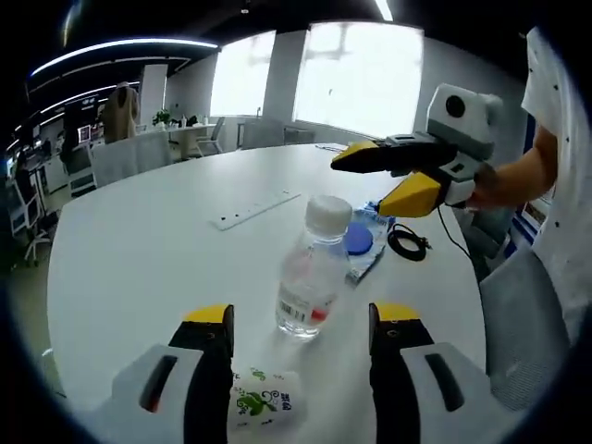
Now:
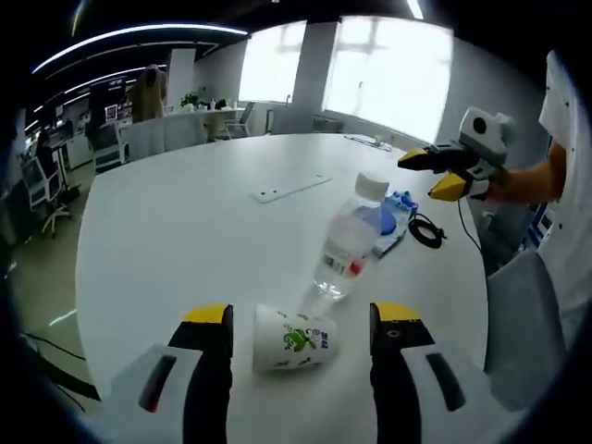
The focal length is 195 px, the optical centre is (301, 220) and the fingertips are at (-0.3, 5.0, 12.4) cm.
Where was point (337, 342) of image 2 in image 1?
[302, 400]
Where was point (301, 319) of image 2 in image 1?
[257, 378]
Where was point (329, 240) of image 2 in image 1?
[283, 286]
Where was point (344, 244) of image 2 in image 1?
[300, 291]
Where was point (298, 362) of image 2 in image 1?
[259, 423]
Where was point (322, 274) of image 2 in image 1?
[282, 319]
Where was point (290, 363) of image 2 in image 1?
[250, 424]
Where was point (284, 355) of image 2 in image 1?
[240, 418]
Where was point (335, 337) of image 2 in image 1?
[299, 394]
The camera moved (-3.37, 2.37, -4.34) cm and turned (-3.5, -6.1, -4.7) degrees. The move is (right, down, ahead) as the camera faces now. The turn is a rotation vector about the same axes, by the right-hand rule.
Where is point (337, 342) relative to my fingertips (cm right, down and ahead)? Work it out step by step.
In image 1: (302, 400)
Lens distortion: too large to triangulate
Estimated depth: about 15.8 cm
Right of the camera: about 3.4 cm
Down from the camera: about 11.8 cm
Offset = (right, down, depth) - fingertips = (3.4, 11.8, 15.8) - (-0.3, 5.0, 12.4) = (3.7, 6.8, 3.4) cm
Between the fingers? no
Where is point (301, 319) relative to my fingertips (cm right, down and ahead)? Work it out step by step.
In image 1: (257, 378)
Lens distortion: too large to triangulate
Estimated depth: about 17.0 cm
Right of the camera: about 0.0 cm
Down from the camera: about 9.5 cm
Offset = (right, down, depth) - fingertips = (0.0, 9.5, 17.0) - (-0.3, 5.0, 12.4) = (0.3, 4.5, 4.6) cm
Between the fingers? no
